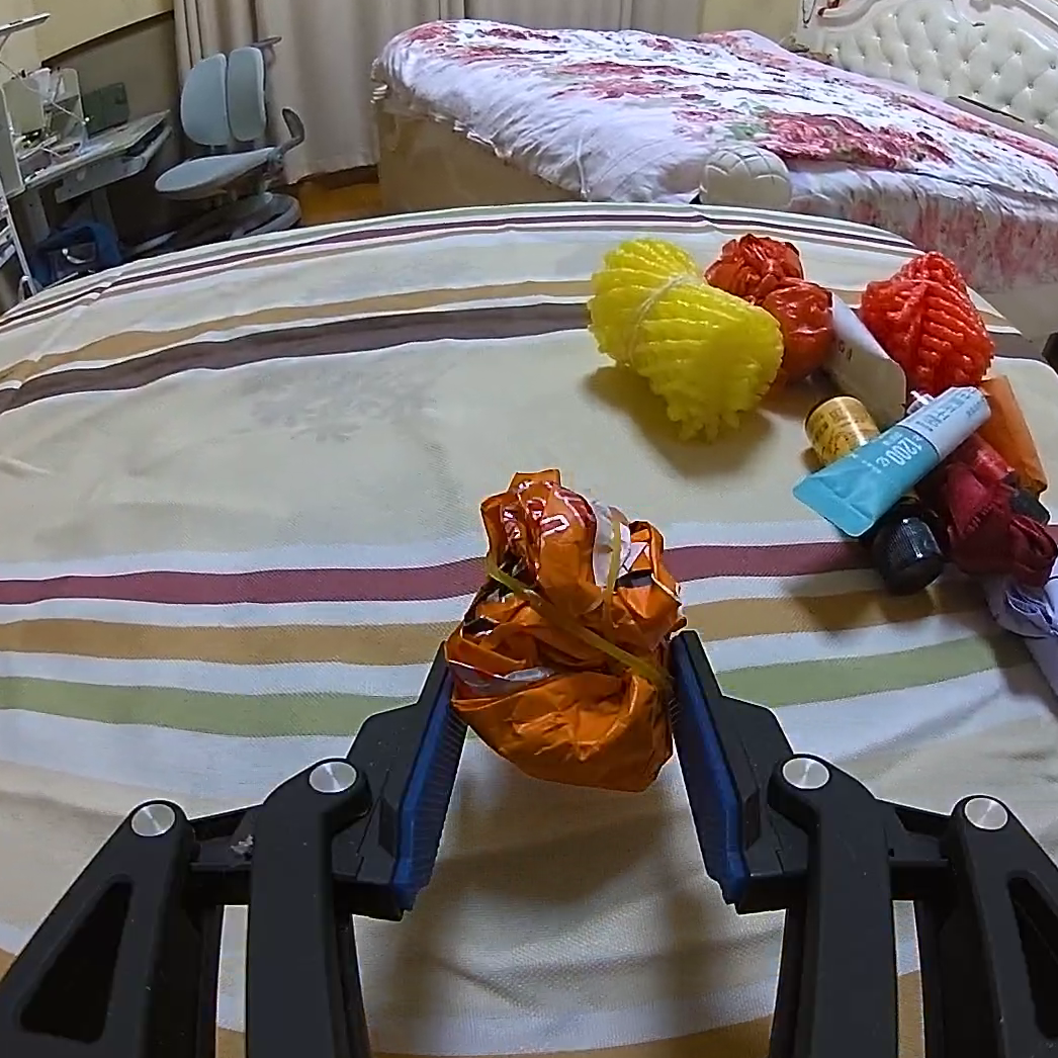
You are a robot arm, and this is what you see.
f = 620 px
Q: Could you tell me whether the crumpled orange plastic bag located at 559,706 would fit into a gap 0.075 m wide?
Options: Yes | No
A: Yes
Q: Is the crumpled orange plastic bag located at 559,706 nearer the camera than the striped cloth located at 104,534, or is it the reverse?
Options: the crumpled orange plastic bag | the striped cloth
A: the crumpled orange plastic bag
